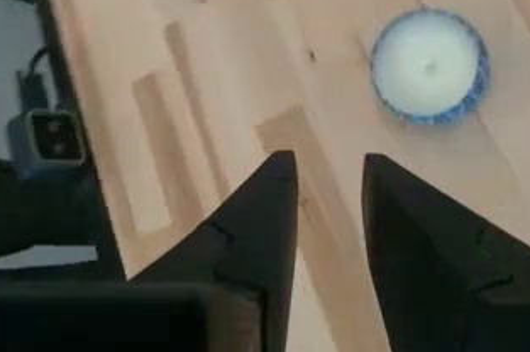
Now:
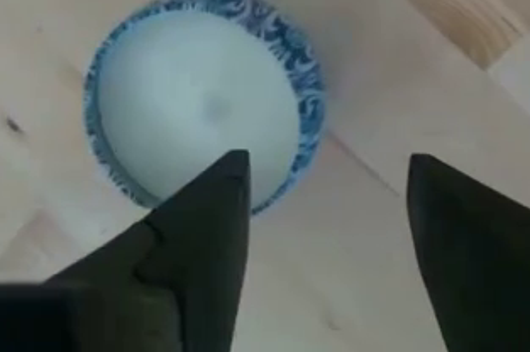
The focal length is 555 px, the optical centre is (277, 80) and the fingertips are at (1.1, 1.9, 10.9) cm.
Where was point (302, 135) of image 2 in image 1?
[470, 91]
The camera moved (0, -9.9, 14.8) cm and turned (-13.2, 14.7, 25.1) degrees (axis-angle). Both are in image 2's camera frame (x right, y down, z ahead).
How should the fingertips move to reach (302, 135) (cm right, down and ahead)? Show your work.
In image 1: (470, 91)
Lens distortion: small
Without the rotation = (470, 91) rotated by (13.2, -14.7, -25.1) degrees = (287, -85)
Disparity in y = -85 - 135 = -220 px
Pixels from centre = -85 - 80 = -165 px
Depth = (focal length * move down - pixels from centre * move ahead) / disparity = (555 * (-9.9) - (-165) * 14.8) / (-220) = (-5494.5 - (-2442)) / (-220) = -3052.5 / (-220) = 13.9 cm
Right of the camera = (x - centre x) * depth / focal length = (302 - 277) * 13.9 / 555 = 0.6 cm
Down from the camera = (y - centre y) * depth / focal length = (135 - 80) * 13.9 / 555 = 1.4 cm
From the fingertips = (right, down, depth) - fingertips = (0.6, 1.4, 13.9) - (1.1, 1.9, 10.9) = (-0.5, -0.5, 3.0) cm
If I closed now, would that point be between the fingertips? no
